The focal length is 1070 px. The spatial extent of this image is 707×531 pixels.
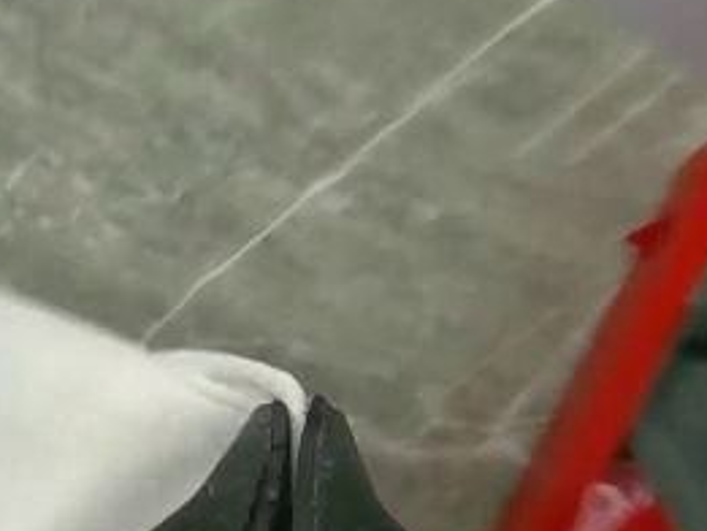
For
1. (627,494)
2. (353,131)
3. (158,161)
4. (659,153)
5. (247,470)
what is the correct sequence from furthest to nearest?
(659,153), (353,131), (158,161), (627,494), (247,470)

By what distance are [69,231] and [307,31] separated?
127mm

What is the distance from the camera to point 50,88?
0.40 m

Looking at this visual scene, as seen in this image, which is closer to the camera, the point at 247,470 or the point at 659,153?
the point at 247,470

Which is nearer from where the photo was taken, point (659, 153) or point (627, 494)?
point (627, 494)

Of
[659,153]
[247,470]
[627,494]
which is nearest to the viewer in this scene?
[247,470]

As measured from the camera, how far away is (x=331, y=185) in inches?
16.53

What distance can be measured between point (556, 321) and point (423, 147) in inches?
3.50

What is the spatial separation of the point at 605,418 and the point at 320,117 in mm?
164

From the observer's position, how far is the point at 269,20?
1.407 feet

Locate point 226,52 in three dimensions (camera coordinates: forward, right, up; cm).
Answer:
(42.0, -5.0, 8.3)

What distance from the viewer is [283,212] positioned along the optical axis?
411mm

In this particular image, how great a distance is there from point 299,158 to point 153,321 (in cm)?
8.7

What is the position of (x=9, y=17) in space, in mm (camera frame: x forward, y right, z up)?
(397, -128, 92)

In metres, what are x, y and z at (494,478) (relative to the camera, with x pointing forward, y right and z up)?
(0.411, 0.054, -0.082)

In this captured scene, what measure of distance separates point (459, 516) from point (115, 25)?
0.23m

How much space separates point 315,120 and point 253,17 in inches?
1.90

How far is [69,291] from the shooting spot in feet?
1.24

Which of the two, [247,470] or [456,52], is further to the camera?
[456,52]

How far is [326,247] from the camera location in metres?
0.41

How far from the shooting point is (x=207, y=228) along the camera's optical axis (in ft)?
1.31

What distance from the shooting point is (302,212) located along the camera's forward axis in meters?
0.41

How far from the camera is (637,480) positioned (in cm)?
33.4
